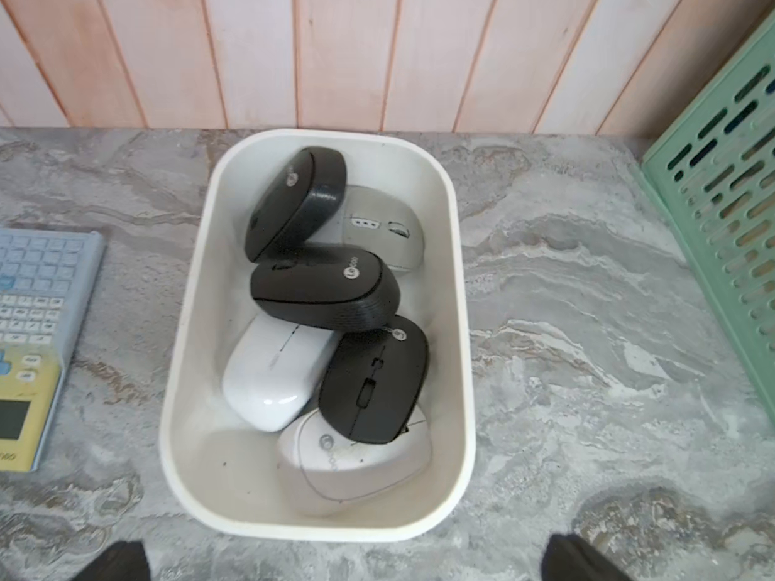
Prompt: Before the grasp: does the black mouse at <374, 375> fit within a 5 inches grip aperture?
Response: Yes

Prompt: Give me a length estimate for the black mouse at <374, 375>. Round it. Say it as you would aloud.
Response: Three inches

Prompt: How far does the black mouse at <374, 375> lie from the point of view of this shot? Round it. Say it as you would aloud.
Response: Ten inches

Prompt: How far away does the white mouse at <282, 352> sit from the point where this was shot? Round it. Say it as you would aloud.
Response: Eleven inches

